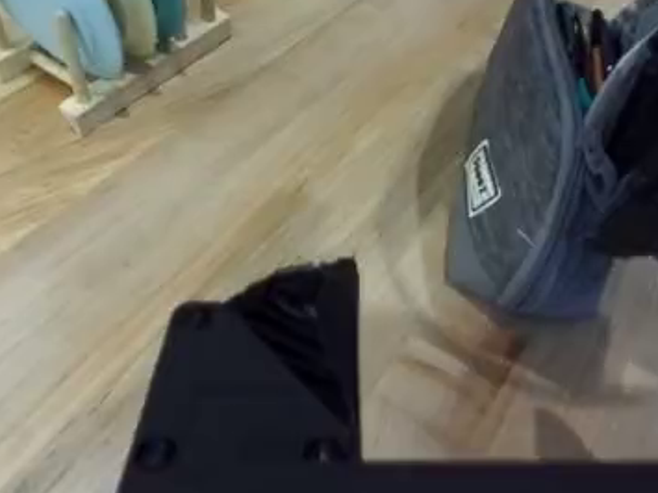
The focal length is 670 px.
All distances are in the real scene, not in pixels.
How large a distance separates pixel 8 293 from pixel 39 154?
0.090 m

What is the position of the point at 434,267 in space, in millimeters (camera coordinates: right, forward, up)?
(55, 346, -11)

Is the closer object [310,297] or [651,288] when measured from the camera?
[310,297]

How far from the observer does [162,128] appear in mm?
392

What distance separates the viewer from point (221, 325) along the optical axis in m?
0.124

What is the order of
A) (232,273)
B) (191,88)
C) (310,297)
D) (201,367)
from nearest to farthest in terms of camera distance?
(201,367) < (310,297) < (232,273) < (191,88)

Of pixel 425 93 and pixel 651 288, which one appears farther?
pixel 425 93

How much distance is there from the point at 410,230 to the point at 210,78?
0.164 meters

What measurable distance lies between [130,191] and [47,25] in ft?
0.323

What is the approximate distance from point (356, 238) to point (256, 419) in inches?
9.97

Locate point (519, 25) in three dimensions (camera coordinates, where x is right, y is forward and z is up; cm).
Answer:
(9.6, 33.0, 11.1)

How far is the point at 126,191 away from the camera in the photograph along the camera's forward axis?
36.2 cm

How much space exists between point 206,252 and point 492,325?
0.479 ft

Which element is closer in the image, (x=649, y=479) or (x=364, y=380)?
(x=649, y=479)

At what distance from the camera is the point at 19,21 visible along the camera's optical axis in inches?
14.90

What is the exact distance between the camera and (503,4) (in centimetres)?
49.8

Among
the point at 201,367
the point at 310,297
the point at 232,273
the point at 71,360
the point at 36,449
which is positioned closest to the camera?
the point at 201,367

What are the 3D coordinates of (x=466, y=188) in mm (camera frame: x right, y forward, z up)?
(70, 340, 30)

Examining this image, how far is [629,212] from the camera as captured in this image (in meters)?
0.243

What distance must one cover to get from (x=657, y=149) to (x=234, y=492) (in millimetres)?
198

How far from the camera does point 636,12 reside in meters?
0.408

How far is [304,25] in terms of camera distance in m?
0.462

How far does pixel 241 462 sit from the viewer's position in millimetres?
98
